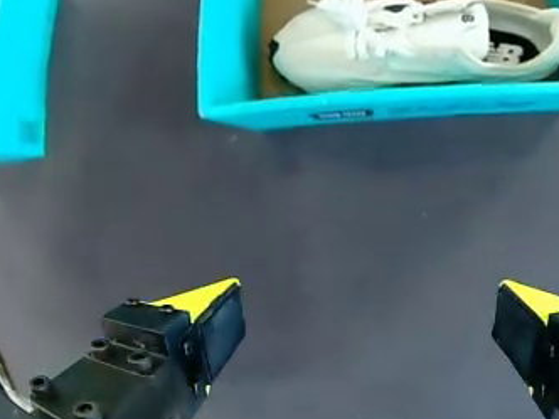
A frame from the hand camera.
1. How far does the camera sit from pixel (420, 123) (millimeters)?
351
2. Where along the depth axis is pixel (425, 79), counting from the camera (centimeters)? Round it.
27
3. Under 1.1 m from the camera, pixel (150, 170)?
Yes
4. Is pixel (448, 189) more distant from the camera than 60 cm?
No
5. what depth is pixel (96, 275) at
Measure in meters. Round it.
0.51
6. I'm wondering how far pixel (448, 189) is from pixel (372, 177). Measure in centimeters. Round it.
9
